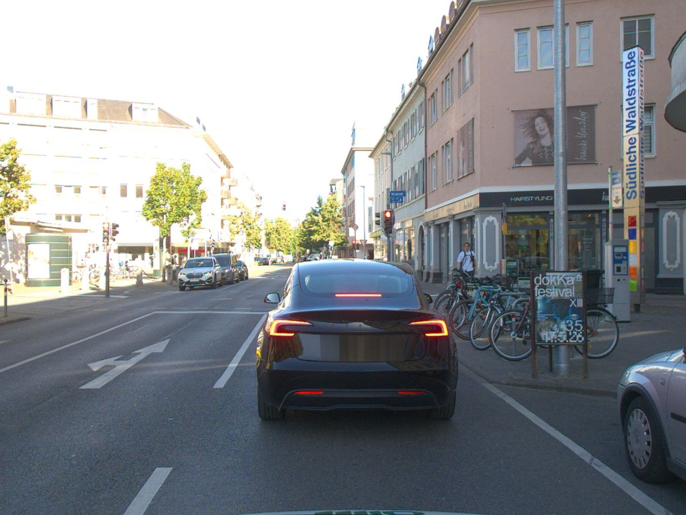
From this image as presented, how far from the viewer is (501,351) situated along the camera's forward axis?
1006 centimetres

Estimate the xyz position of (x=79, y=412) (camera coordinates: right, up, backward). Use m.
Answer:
(-2.56, -1.43, -6.72)

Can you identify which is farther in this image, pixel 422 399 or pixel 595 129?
pixel 595 129

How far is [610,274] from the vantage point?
14.9 metres

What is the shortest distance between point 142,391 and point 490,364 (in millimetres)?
4688

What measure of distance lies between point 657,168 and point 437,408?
22545mm

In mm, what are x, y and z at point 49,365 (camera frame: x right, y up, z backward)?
(-4290, -1498, -10062)

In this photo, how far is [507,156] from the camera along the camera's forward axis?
27.2 meters

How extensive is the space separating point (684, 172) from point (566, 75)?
63.2ft

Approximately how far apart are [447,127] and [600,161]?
9.25 meters

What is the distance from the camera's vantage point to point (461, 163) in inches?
1212

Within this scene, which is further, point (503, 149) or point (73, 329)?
point (503, 149)

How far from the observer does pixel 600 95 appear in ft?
85.8

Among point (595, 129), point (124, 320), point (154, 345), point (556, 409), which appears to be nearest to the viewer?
point (556, 409)

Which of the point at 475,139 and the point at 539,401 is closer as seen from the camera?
the point at 539,401

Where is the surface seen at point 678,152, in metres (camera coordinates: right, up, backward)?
(12.20, 3.64, -25.34)

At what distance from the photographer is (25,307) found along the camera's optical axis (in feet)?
75.1

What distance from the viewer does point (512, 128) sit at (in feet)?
89.1

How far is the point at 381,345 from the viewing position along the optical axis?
576 cm

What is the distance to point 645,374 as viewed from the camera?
4.98m

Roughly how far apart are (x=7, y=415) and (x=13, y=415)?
0.05 m

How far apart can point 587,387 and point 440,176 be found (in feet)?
93.2

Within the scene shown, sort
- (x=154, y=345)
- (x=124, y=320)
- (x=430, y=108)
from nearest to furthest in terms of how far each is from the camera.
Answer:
(x=154, y=345) < (x=124, y=320) < (x=430, y=108)
